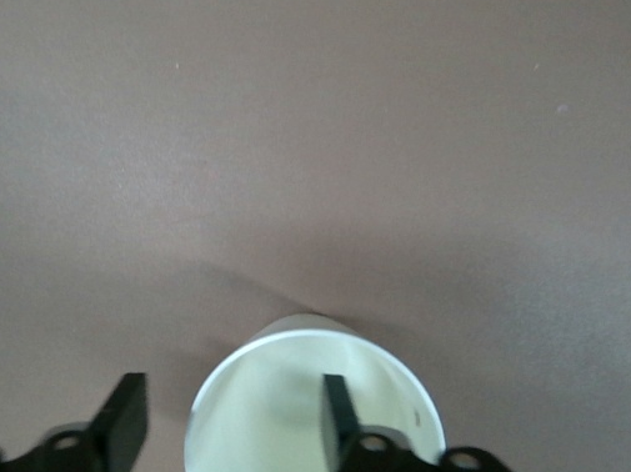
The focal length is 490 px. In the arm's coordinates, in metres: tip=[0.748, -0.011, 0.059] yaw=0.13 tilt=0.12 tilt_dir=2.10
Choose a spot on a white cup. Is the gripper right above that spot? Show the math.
White cup: at (254, 456)
Where the gripper would land: (245, 375)
Offset right in the image: about 0.006 m
Offset up in the image: about -0.026 m
Image right, in the arm's axes = (cos(yaw), sin(yaw)) = (cos(0.13), sin(0.13)) = (0.992, 0.130)
Image up, in the arm's axes = (-sin(yaw), cos(yaw)) = (-0.130, 0.992)
Move = offset right * image right + offset up * image up = 0.006 * (0.992, 0.130) + (-0.026) * (-0.130, 0.992) = (0.009, -0.025) m
New position = tip + move = (0.748, -0.011) + (0.009, -0.025) = (0.757, -0.036) m
Distance to move = sqrt(0.009^2 + (-0.025)^2) = 0.027 m
Lined up (within 0.02 m)? 0.027 >= 0.02, so no
